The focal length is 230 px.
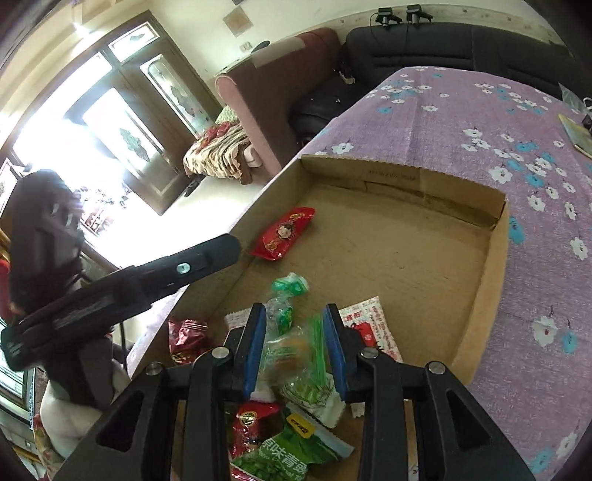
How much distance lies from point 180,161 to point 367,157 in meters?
2.870

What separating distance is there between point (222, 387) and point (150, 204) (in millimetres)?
3013

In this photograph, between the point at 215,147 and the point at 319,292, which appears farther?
the point at 215,147

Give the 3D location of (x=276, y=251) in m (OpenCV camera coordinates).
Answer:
(-0.014, 0.001, 0.193)

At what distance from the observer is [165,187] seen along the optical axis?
2.484 meters

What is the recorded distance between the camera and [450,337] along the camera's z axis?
0.109 m

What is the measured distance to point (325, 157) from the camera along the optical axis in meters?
0.205

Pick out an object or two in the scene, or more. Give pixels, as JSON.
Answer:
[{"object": "clear green-edged snack packet", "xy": [296, 348]}, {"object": "green pea packet", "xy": [292, 451]}]

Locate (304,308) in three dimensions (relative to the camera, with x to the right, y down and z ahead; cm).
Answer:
(0.9, 4.3, 16.7)

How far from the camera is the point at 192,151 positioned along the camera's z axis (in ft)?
6.701

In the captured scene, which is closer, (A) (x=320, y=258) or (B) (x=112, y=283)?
(B) (x=112, y=283)

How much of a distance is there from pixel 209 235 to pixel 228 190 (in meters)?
0.512

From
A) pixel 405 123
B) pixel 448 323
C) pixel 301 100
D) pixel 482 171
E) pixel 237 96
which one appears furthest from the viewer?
pixel 301 100

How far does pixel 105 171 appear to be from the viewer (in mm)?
2049

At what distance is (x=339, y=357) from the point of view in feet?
0.253

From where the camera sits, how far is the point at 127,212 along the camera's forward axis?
2510mm

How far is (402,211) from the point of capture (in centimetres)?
17.5

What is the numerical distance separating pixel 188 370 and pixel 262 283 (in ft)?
0.430
